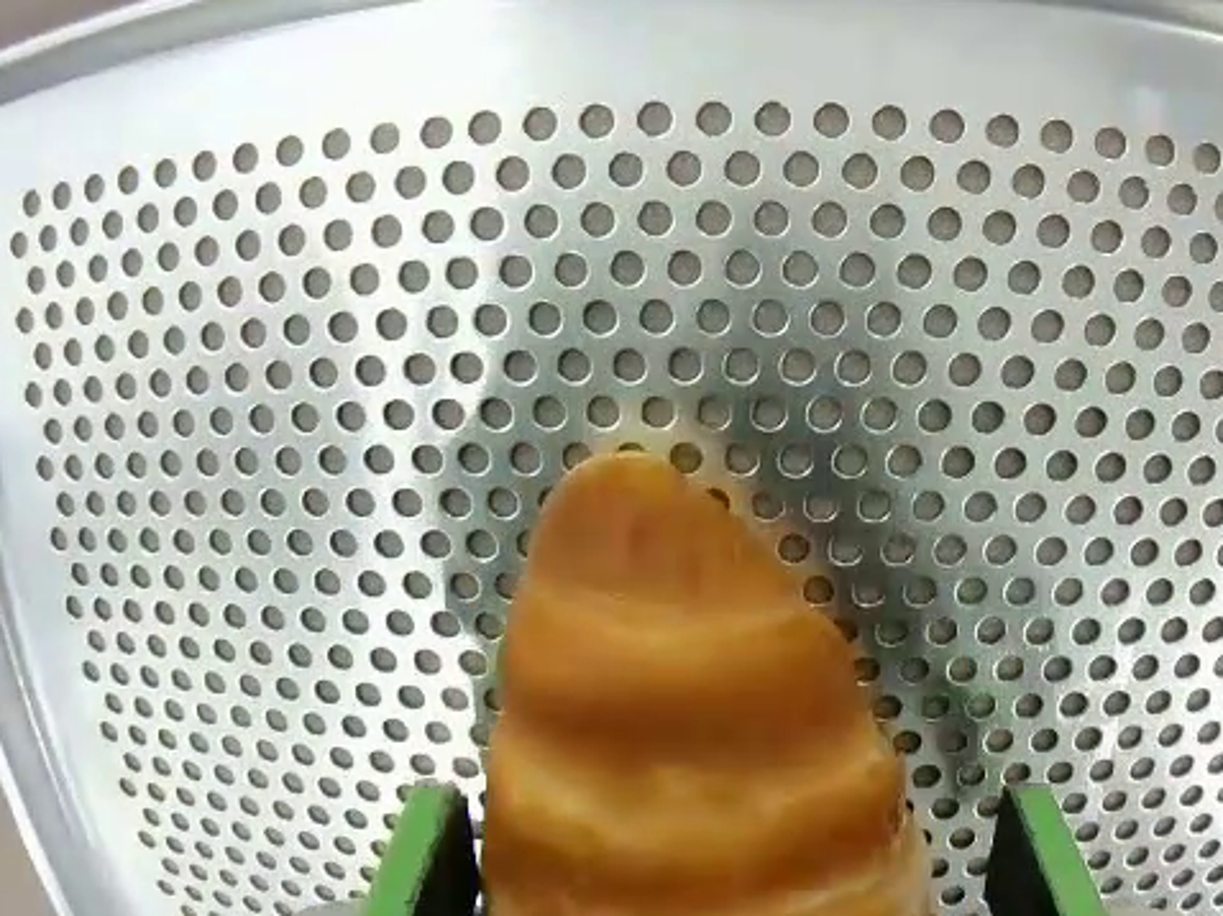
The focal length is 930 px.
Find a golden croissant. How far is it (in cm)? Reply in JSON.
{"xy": [694, 858], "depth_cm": 11.2}
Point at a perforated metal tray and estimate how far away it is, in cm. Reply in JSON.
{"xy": [1065, 292], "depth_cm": 12.7}
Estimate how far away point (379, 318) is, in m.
0.13
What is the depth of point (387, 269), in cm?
12.7
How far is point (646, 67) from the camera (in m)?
0.12
